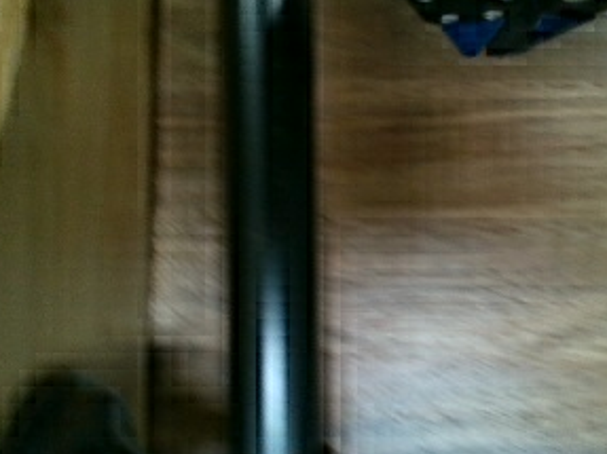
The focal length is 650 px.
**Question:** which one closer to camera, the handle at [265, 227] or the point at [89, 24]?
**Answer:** The handle at [265, 227] sits closer.

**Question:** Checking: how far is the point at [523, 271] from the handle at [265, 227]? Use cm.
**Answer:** Roughly 9.7 cm in a straight line.

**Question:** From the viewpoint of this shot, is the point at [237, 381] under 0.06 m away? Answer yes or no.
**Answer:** no

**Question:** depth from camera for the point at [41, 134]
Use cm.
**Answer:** Depth: 14.8 cm.

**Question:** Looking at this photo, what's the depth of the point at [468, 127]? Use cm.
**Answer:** Looks like 20.7 cm.

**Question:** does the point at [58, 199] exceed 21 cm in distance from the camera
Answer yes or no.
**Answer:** no

